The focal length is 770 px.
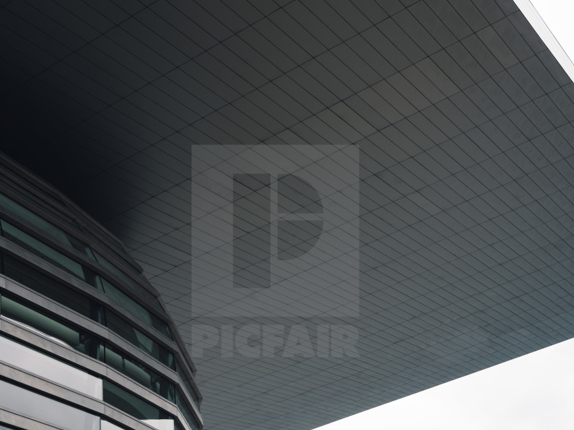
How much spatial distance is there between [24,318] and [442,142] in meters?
13.9

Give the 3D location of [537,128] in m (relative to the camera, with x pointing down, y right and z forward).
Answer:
(-2.68, 7.74, 23.92)

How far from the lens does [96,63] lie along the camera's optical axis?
19041mm

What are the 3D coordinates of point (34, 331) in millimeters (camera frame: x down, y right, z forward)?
(2284, -4966, 15015)

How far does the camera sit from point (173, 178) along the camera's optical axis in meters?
23.0

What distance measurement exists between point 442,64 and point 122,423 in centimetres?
1228

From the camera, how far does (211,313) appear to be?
30.9m

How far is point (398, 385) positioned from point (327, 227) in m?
19.3

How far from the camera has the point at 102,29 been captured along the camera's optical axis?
18.1 metres

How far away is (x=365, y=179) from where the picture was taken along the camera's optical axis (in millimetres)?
24700

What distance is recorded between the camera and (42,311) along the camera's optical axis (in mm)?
15711

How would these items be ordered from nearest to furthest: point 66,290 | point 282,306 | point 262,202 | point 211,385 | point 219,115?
1. point 66,290
2. point 219,115
3. point 262,202
4. point 282,306
5. point 211,385

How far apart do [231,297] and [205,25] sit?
13851mm

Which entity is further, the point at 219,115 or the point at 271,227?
the point at 271,227

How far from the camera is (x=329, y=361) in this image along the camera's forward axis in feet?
126

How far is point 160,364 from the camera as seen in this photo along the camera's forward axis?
62.7 ft

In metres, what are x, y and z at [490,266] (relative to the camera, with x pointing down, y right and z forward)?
(2.13, 8.36, 31.77)

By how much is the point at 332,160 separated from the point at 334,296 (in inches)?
369

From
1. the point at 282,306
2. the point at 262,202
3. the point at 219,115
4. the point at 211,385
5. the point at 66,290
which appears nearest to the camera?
the point at 66,290

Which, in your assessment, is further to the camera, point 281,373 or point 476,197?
point 281,373

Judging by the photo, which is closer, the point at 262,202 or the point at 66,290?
the point at 66,290

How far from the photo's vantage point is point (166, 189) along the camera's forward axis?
2345cm

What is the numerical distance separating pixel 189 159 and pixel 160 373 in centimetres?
652
